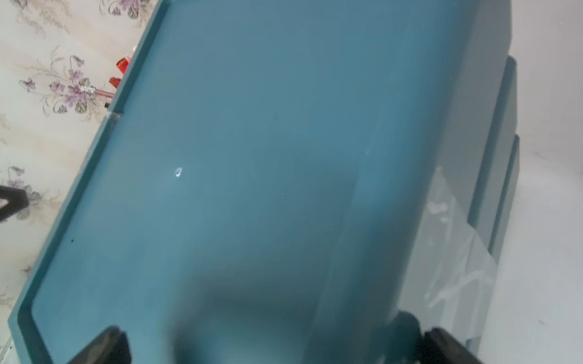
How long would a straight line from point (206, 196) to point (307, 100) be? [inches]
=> 2.1 inches
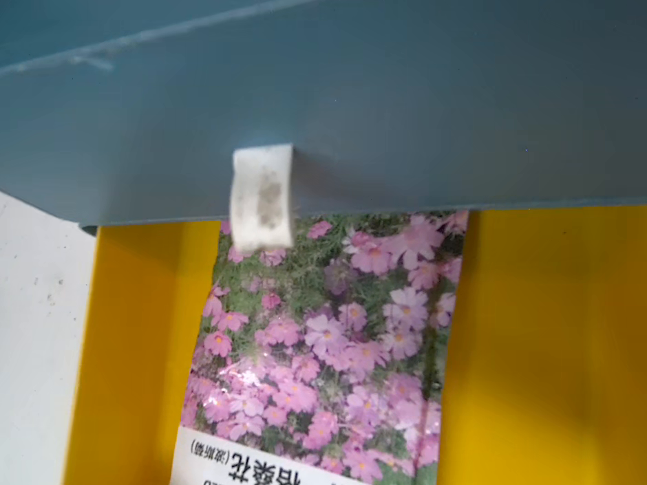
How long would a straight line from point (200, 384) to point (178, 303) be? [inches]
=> 1.5 inches
